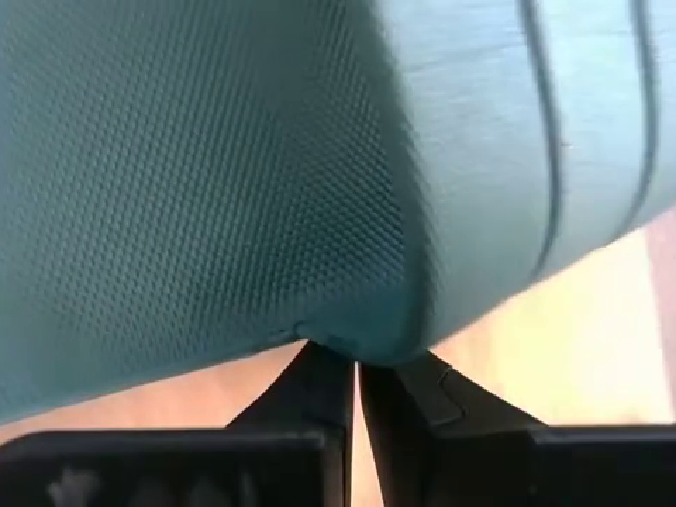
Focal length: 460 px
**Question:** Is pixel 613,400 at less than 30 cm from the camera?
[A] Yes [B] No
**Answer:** [A]

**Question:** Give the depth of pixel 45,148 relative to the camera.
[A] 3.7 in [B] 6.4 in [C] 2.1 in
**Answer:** [A]

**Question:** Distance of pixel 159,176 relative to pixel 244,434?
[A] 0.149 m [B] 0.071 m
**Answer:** [B]

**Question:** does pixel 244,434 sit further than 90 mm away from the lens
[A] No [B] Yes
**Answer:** [A]

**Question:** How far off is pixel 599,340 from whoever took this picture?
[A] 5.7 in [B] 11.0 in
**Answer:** [A]

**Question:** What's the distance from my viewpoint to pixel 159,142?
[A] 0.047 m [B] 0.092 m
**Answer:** [B]

